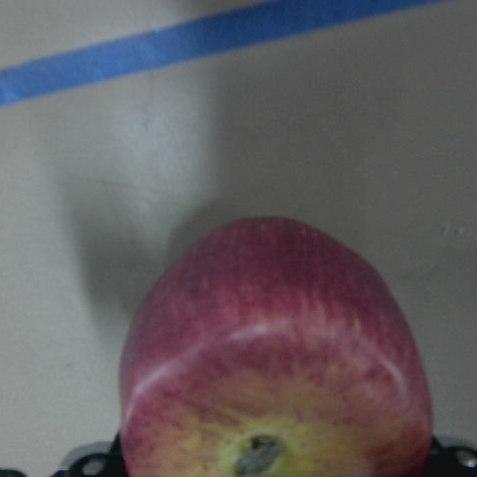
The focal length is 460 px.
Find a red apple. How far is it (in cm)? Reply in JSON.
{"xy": [270, 360], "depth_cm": 10.3}
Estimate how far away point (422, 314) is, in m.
0.163
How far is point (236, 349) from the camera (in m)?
0.103
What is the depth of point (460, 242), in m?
0.153
